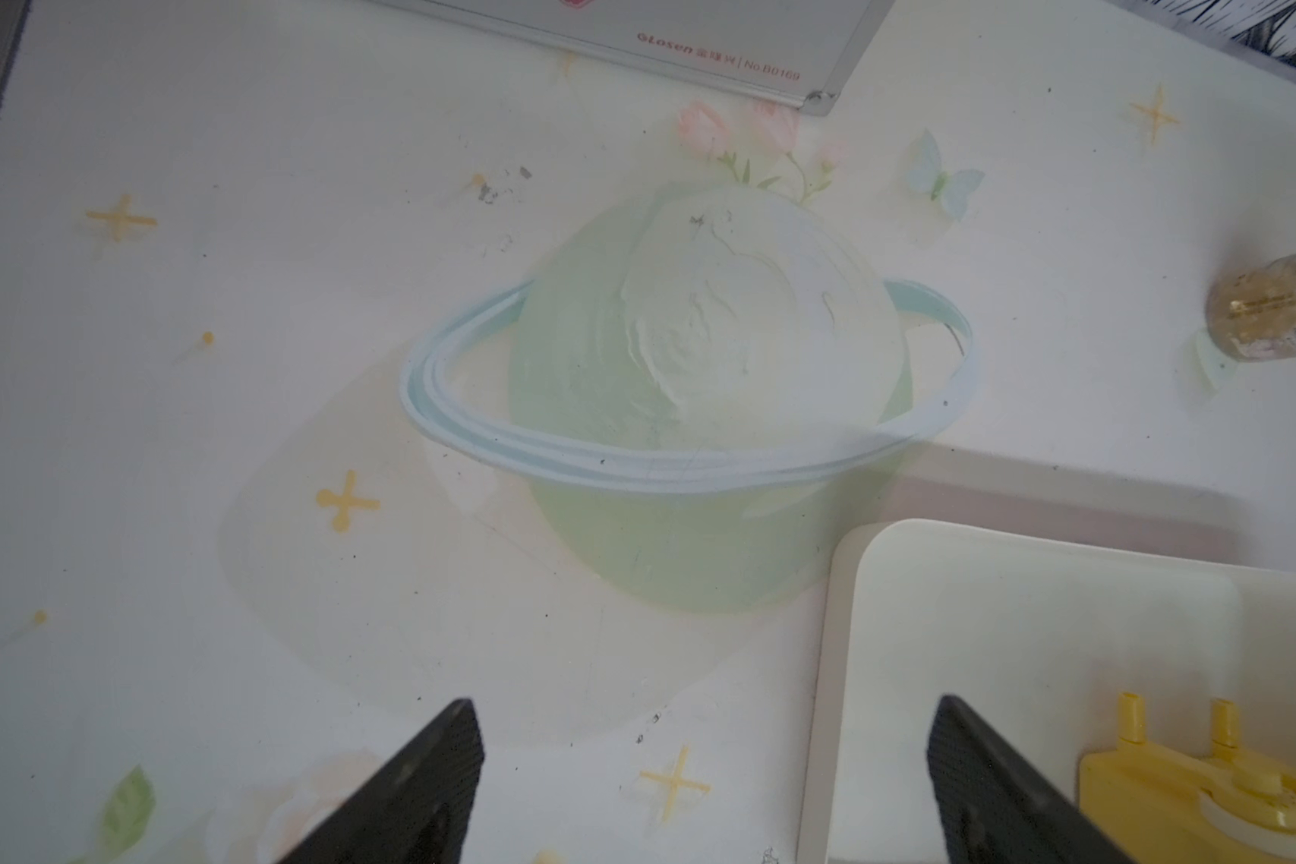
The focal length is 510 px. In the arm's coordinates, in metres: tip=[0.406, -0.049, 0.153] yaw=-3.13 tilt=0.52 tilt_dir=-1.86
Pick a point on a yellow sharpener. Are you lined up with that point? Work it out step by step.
Yellow sharpener: pixel (1221, 833)
Spot straight below the gripper: (661, 566)
Gap right in the picture ≈ 0.222 m
Gap up in the picture ≈ -0.098 m
Picture right, in the arm's axes = (cos(yaw), sin(yaw)) = (cos(-3.13), sin(-3.13)) = (-1.000, -0.012)
Picture up, in the arm's axes = (-sin(yaw), cos(yaw)) = (0.012, -1.000)
Move = gap right × picture right + gap up × picture up = 0.222 × (-1.000, -0.012) + (-0.098) × (0.012, -1.000) = (-0.223, 0.095) m
New position = tip + move = (0.406, -0.049) + (-0.223, 0.095) = (0.183, 0.046) m
Length of the move = √((-0.223)² + 0.095²) = 0.242 m
Lined up (within 0.02 m)? 0.242 ≥ 0.02, so no
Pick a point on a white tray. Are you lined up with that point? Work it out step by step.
White tray: pixel (1023, 624)
Spot straight below the gripper: (661, 566)
Gap right in the picture ≈ 0.189 m
Gap up in the picture ≈ -0.036 m
Picture right, in the arm's axes = (cos(yaw), sin(yaw)) = (cos(-3.13), sin(-3.13)) = (-1.000, -0.012)
Picture up, in the arm's axes = (-sin(yaw), cos(yaw)) = (0.012, -1.000)
Move = gap right × picture right + gap up × picture up = 0.189 × (-1.000, -0.012) + (-0.036) × (0.012, -1.000) = (-0.189, 0.034) m
New position = tip + move = (0.406, -0.049) + (-0.189, 0.034) = (0.217, -0.015) m
Length of the move = √((-0.189)² + 0.034²) = 0.192 m
Lined up (within 0.02 m)? 0.192 ≥ 0.02, so no
